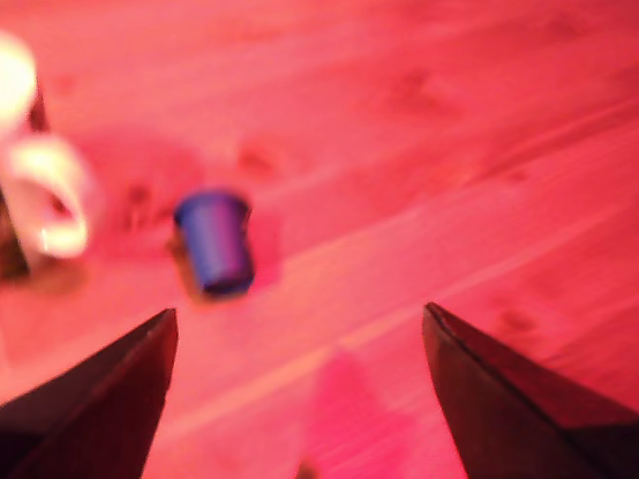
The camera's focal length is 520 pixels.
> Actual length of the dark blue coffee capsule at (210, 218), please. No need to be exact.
about 4 centimetres
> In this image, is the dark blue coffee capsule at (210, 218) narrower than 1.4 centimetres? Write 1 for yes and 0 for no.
0
